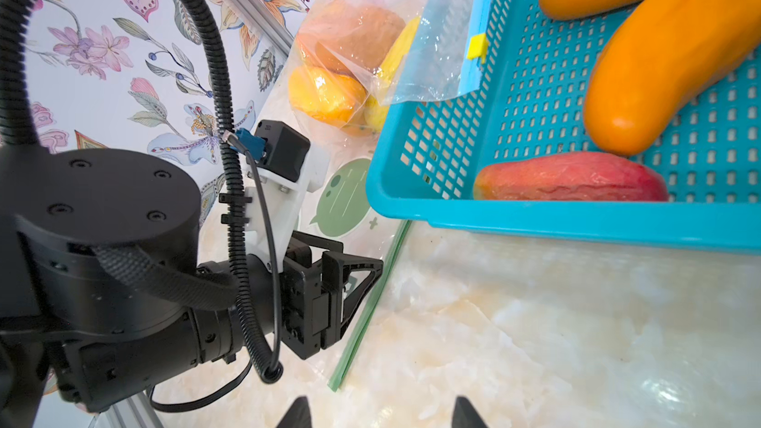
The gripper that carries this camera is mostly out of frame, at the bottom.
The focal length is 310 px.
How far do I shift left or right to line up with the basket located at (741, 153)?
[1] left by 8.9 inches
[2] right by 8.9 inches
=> [2]
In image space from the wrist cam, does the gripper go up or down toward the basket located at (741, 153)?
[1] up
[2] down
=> [1]
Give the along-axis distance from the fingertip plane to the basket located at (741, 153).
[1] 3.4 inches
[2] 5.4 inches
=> [2]
